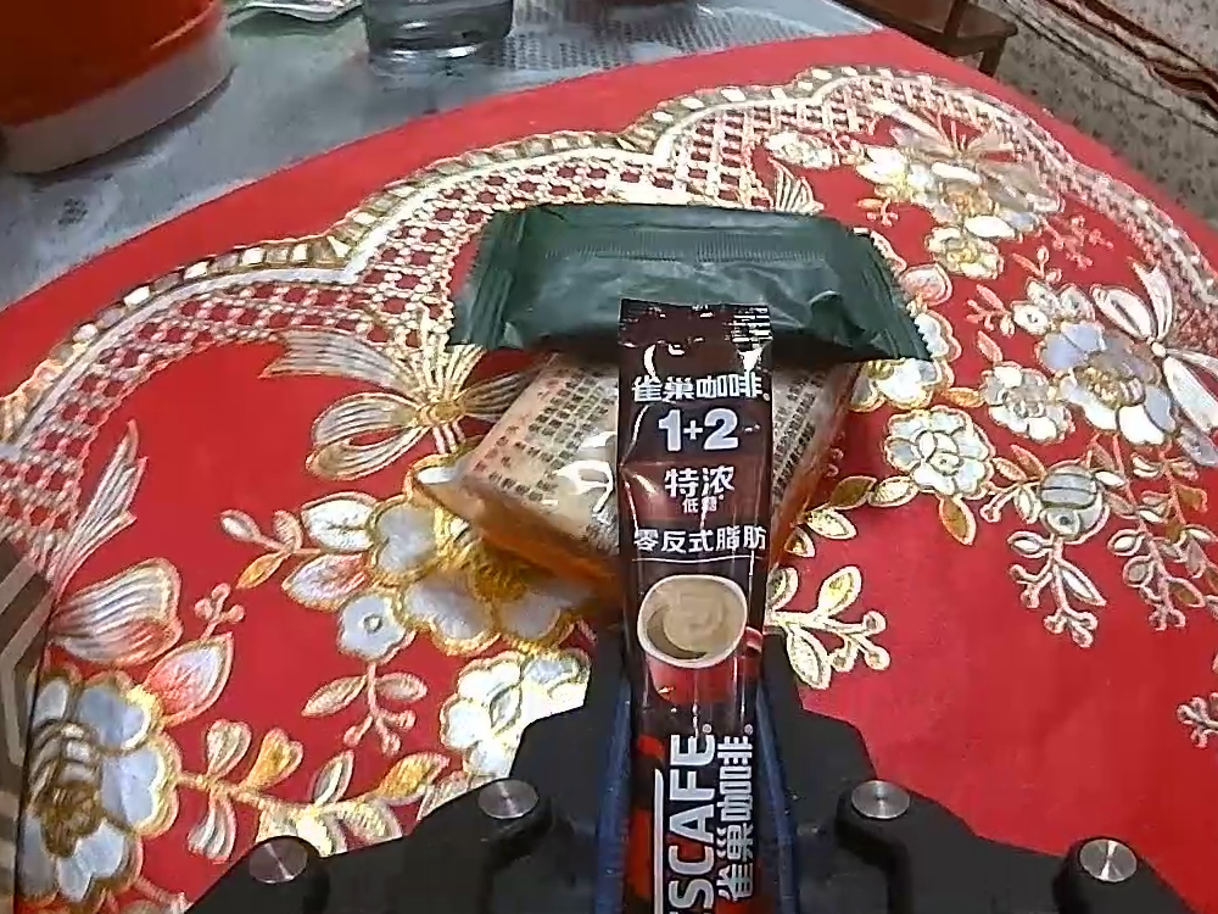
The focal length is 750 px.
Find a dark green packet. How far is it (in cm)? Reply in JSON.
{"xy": [685, 276], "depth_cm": 15.3}
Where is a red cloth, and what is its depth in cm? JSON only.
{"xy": [1124, 784], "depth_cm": 12.8}
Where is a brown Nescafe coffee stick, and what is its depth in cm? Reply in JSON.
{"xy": [697, 659], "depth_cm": 10.8}
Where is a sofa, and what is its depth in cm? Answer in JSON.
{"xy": [1184, 16], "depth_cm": 182.2}
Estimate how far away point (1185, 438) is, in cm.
19.2
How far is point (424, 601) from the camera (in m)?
0.137
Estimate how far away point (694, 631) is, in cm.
11.0
